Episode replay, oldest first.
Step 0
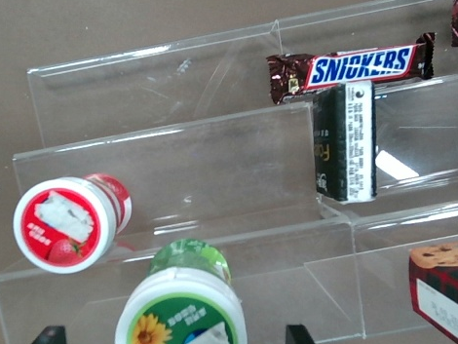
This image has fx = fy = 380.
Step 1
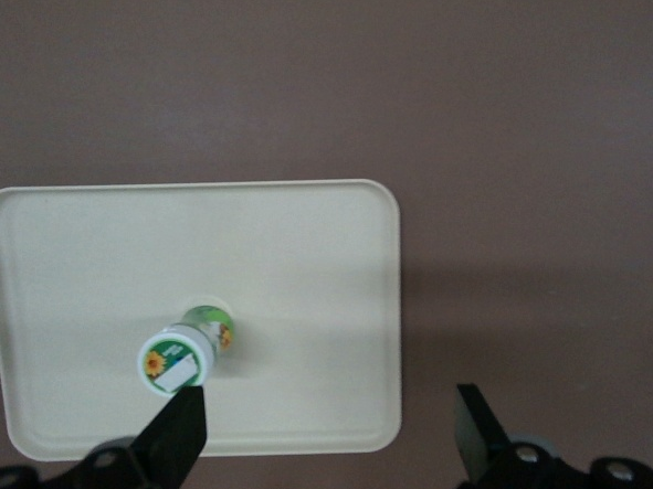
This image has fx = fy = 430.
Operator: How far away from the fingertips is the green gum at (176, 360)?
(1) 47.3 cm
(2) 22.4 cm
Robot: 2
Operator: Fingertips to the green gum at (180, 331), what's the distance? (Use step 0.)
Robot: 0.4 cm.
